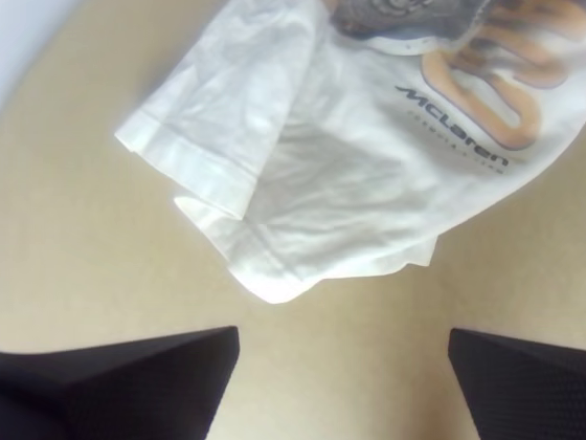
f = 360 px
1. What's the range from the camera to the spot at pixel (87, 248)? In mm, please. No need to be exact.
Depth: 297 mm.
2. What's the range from the camera to the spot at pixel (476, 199)? In mm, please. No need to be exact.
Depth: 192 mm.
3. What's the range from the camera to the spot at pixel (351, 248)? In mm, please. No need to be exact.
Depth: 205 mm.
4. What's the range from the camera to the spot at pixel (237, 34)? In mm, please. No need to be exact.
Depth: 253 mm.
5. What's the range from the camera to the spot at pixel (280, 139)? In mm, please. No need to be exact.
Depth: 267 mm.
6. What's the range from the camera to the spot at pixel (184, 279)? In mm, please. No need to be exact.
Depth: 269 mm.
7. Depth estimate for the spot at pixel (122, 55), please. In mm, please. No need to be exact.
Roughly 319 mm.
